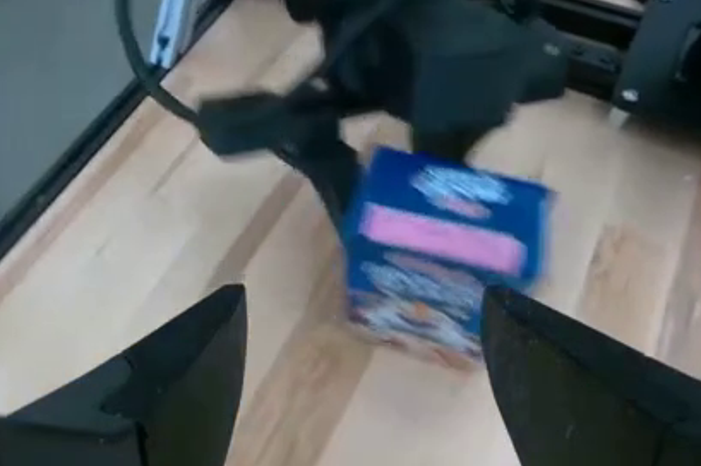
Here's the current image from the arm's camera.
Along the tool's pointing axis, how far past the tip is the small blue cardboard cereal box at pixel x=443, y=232? Around 10.3 centimeters.
What lateral offset separates the small blue cardboard cereal box from the gripper's fingertips? Right: 3.9 centimeters.
